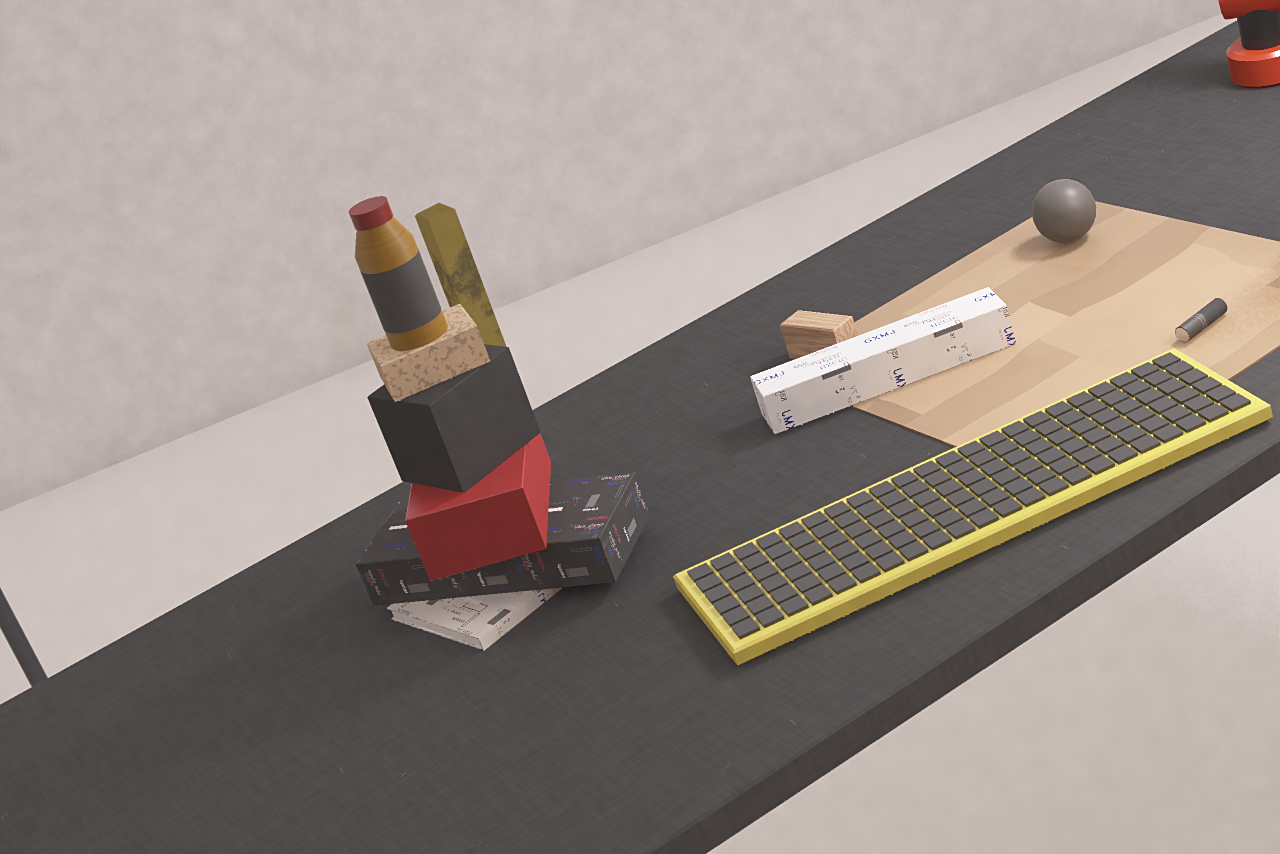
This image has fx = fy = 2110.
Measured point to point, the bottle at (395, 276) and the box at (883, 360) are 0.4 metres apart.
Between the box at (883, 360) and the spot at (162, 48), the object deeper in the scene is the spot at (162, 48).
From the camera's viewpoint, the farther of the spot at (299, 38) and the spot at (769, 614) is the spot at (299, 38).
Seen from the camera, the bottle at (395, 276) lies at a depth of 1.5 metres.
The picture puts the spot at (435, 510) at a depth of 1.6 metres.
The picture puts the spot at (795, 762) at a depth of 1.4 metres.
